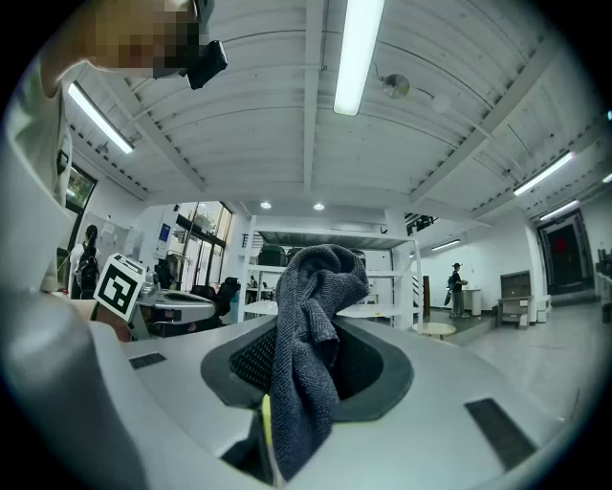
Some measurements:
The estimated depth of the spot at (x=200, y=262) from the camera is 506.1 cm.
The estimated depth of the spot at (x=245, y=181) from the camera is 231.9 cm.
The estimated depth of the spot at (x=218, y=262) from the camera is 613.7 cm.
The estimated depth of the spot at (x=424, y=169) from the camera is 169.0 cm.
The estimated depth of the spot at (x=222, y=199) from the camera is 244.7 cm.
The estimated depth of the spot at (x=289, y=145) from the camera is 161.8 cm.
